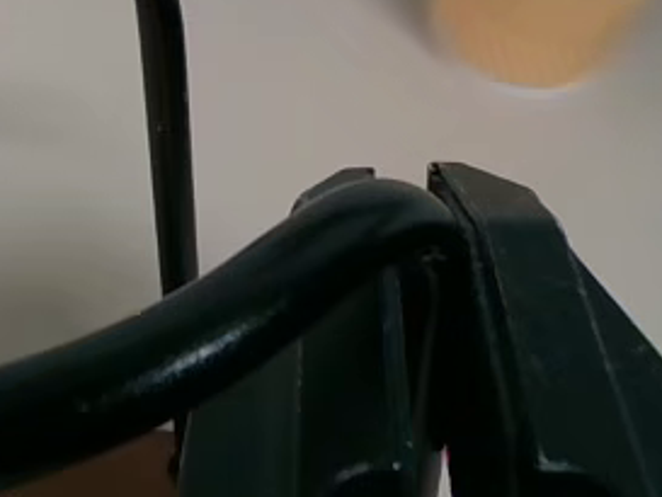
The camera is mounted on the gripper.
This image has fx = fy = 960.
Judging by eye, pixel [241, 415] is 2.5 inches from the camera.
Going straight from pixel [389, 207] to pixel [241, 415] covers 0.7 inches.
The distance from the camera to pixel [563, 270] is 2.9 inches.
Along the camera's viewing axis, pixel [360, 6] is 11.4 inches out.
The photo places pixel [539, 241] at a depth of 3.0 inches.
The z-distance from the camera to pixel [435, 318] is 3.0 inches.
